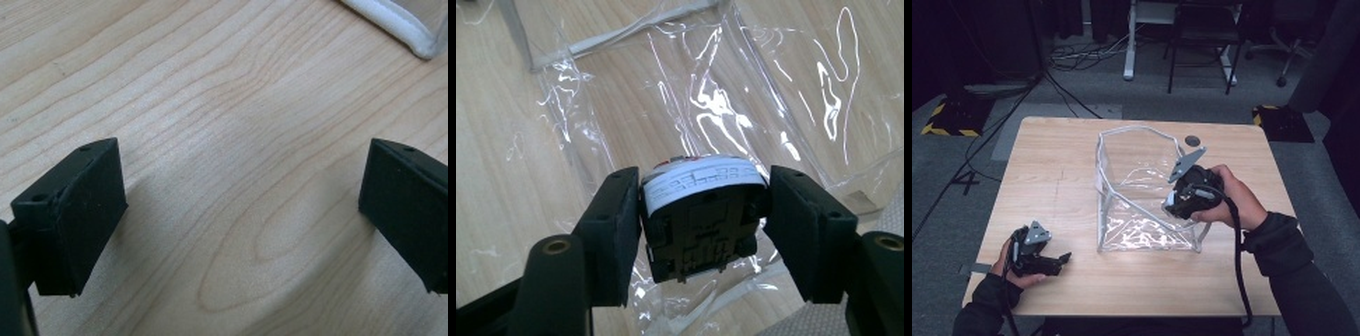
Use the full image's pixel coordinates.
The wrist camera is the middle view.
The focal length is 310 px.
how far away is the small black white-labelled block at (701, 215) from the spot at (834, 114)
0.248 m
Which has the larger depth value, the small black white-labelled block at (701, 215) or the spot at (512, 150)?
the spot at (512, 150)
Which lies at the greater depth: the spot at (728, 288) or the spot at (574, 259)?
the spot at (728, 288)
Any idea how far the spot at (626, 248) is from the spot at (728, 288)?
0.188 m
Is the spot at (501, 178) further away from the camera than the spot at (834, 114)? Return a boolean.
false
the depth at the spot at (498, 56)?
0.256 m
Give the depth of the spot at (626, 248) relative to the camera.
0.079 m
